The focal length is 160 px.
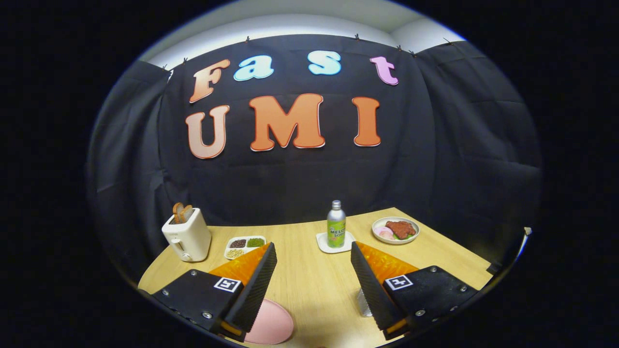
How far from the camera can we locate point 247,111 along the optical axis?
0.657 meters

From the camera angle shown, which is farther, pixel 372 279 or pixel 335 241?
pixel 335 241

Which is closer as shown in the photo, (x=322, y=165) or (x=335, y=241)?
(x=335, y=241)

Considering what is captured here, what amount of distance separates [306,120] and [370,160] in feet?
1.280

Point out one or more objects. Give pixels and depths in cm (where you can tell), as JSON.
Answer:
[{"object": "white coaster", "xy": [323, 244], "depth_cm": 51.6}, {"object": "pink plate", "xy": [271, 326]}, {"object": "white toaster", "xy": [186, 235], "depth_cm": 34.6}, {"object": "compartment dish", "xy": [244, 245], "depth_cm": 50.4}, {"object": "wire holder", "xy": [363, 303]}, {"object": "tabletop", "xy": [309, 280], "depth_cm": 34.9}]

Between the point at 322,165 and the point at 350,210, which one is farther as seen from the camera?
the point at 350,210

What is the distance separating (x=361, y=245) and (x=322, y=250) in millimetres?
410

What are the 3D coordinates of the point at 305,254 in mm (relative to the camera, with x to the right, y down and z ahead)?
(-26, 284, 477)

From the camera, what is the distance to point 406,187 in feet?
2.648

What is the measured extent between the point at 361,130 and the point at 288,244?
0.676 metres

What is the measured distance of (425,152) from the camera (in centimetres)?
75.9

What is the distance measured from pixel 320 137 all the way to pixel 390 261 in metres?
0.693

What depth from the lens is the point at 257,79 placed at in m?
0.615

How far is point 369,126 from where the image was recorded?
2.376 ft

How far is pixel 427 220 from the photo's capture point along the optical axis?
0.825m

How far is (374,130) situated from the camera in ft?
2.399

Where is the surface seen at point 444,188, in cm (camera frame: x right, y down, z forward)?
(78.7, 5.6, 70.8)

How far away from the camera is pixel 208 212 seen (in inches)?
30.24
